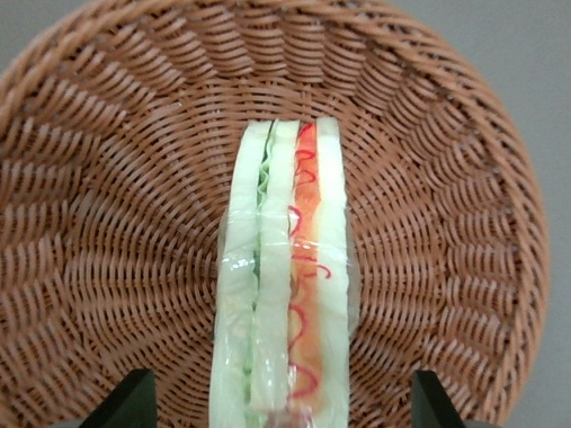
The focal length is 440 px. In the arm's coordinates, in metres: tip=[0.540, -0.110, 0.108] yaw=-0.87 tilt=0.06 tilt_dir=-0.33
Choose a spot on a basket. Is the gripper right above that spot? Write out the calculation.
Basket: pixel (91, 221)
Going straight down, the gripper lands at: (287, 377)
Gap right in the image ≈ -0.109 m
Gap up in the image ≈ 0.053 m
Image right, in the arm's axes = (cos(yaw), sin(yaw)) = (cos(-0.87), sin(-0.87)) = (0.645, -0.764)
Image up, in the arm's axes = (-sin(yaw), cos(yaw)) = (0.764, 0.645)
Move = gap right * image right + gap up * image up = -0.109 * (0.645, -0.764) + 0.053 * (0.764, 0.645) = (-0.030, 0.117) m
New position = tip + move = (0.540, -0.110) + (-0.030, 0.117) = (0.510, 0.007) m
Distance to move = sqrt((-0.030)^2 + 0.117^2) = 0.121 m
Lined up (within 0.02 m)? 0.121 >= 0.02, so no
